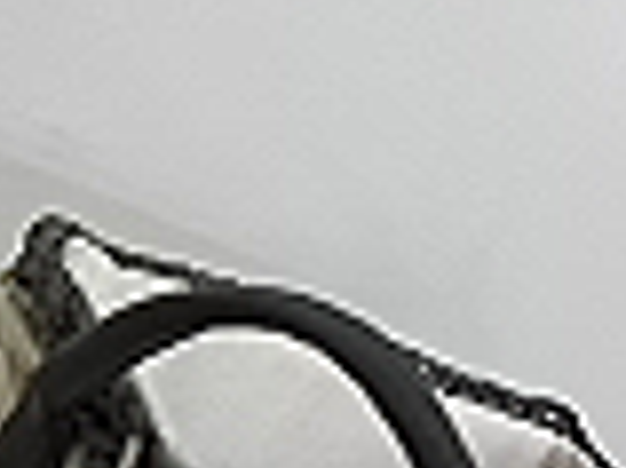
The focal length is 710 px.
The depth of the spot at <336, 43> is 40.2 cm.
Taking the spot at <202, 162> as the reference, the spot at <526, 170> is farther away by 15.9 cm.
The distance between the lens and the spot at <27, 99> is 33.0 cm.
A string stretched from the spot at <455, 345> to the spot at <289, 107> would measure 34.3 cm.
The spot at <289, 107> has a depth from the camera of 41.1 cm.
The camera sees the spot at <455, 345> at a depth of 66.5 cm.
